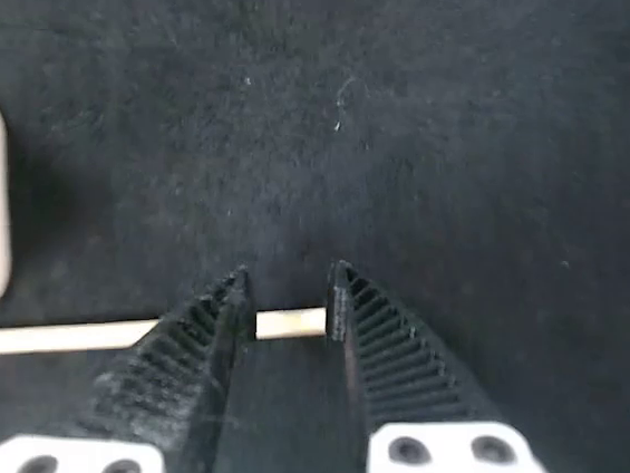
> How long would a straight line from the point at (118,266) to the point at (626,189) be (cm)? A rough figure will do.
15
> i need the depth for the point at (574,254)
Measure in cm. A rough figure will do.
15
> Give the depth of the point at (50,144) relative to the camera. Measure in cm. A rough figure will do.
15
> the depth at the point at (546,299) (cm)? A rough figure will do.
15
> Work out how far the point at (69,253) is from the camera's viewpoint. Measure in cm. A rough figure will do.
15
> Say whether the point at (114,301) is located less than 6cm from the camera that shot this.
Nope
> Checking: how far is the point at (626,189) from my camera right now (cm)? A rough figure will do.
15
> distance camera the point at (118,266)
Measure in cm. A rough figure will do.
15
